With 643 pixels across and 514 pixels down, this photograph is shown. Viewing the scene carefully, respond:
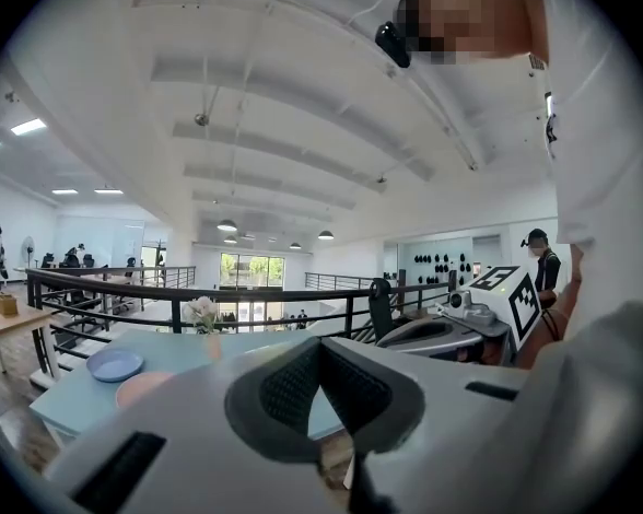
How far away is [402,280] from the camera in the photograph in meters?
4.21

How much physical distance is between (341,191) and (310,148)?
209.9 centimetres

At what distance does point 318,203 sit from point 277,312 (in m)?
5.70

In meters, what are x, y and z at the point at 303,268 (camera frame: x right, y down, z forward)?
(-0.741, 0.473, 6.760)

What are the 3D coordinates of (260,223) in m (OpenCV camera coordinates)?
(-2.531, -1.405, 6.587)

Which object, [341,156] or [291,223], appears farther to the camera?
[291,223]

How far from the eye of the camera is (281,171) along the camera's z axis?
405.7 centimetres

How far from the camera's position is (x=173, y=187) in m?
3.15

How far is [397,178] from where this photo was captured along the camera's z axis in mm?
3998

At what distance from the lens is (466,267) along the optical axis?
4.11 meters

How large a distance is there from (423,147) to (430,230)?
1924 mm

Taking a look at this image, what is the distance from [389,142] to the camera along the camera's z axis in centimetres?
277.6

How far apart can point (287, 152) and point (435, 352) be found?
13.232 ft

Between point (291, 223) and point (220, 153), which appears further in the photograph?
point (291, 223)

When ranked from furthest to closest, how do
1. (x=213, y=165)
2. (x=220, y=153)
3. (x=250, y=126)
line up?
1. (x=213, y=165)
2. (x=220, y=153)
3. (x=250, y=126)

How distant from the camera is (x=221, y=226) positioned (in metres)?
3.83

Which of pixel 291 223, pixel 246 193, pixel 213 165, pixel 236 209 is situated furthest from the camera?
pixel 291 223

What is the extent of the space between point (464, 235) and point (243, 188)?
273.38 inches

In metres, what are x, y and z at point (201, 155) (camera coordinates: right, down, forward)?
(-2.843, -2.441, 3.048)

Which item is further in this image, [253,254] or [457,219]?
[253,254]

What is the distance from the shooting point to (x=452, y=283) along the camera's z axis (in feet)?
9.65

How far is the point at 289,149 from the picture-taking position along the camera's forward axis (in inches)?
128.06

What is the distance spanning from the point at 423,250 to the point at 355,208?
285.1 cm
